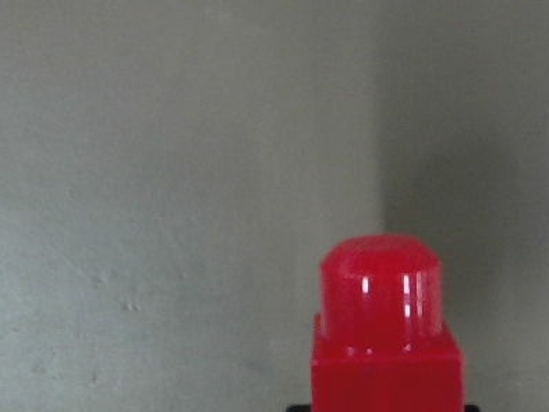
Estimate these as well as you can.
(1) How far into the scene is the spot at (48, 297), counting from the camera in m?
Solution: 0.198
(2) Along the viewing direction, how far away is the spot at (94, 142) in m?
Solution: 0.187
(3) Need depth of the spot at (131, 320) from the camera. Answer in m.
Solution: 0.199
